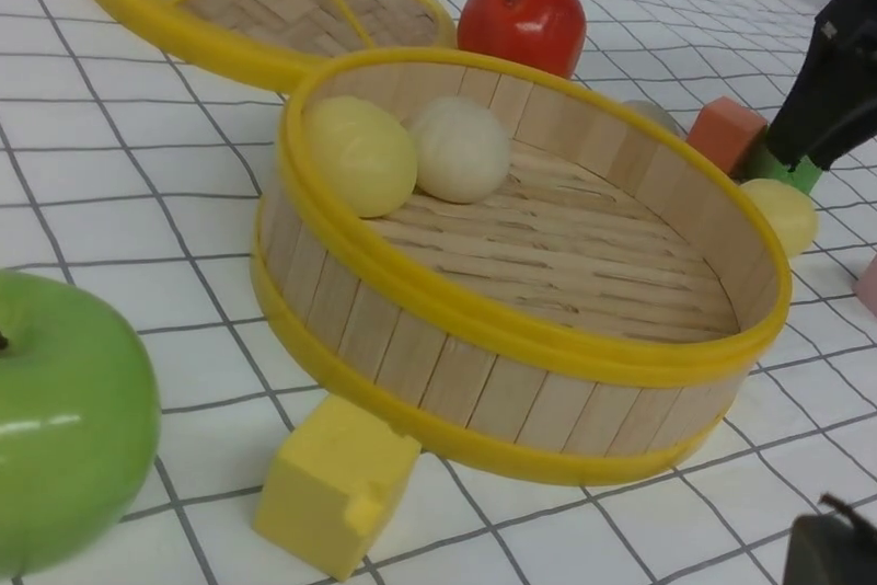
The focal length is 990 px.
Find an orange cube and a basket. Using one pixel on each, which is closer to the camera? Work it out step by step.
Orange cube: pixel (727, 130), depth ≈ 61.7 cm
Basket: pixel (479, 318), depth ≈ 31.6 cm
Depths: 31.6 < 61.7
Answer: basket
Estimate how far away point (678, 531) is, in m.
0.36
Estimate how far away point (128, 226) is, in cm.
39.4
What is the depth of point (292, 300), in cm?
36.2
